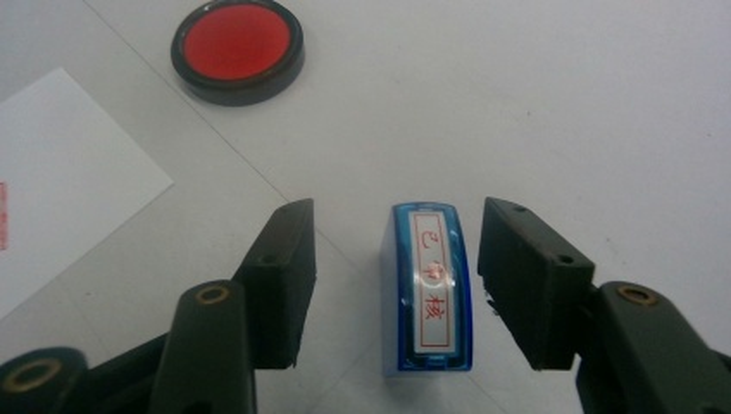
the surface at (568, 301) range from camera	0.071 m
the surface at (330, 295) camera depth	0.152 m
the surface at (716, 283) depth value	0.154 m
